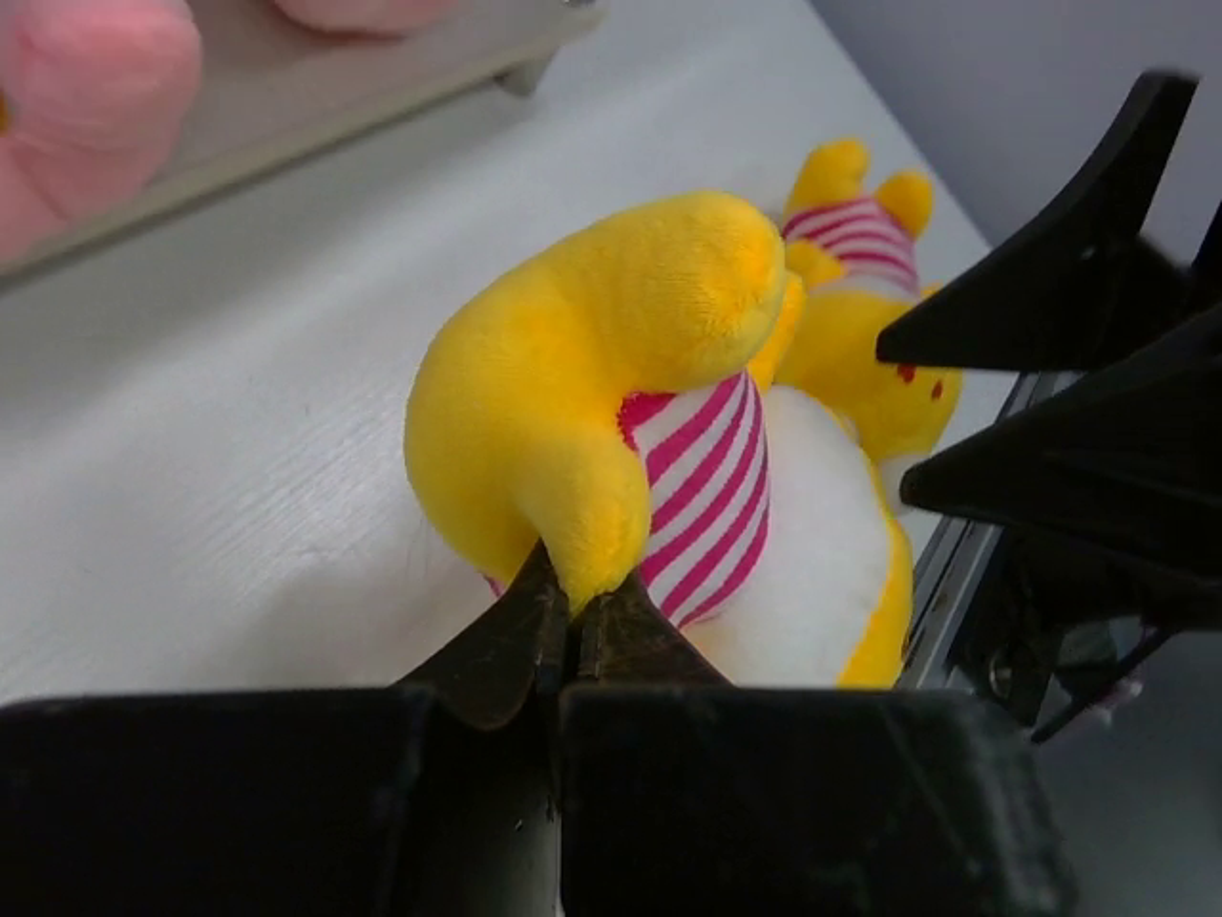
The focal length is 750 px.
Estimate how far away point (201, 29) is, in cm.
24.6
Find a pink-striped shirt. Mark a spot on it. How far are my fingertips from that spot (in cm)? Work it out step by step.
Where the fingertips would meet: pixel (587, 551), depth ~ 14.9 cm
Pink-striped shirt: pixel (854, 230), depth ~ 40.9 cm
Forward = object depth - fingertip depth = 40.9 - 14.9 = 26.0 cm
Right of the fingertips ~ 13.7 cm
Down from the fingertips ~ -14.8 cm
Distance = sqrt(forward**2 + right**2 + down**2) = sqrt(26.0**2 + 13.7**2 + (-14.8)**2) = 32.9 cm
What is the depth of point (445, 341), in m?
0.138
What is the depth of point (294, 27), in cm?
26.3
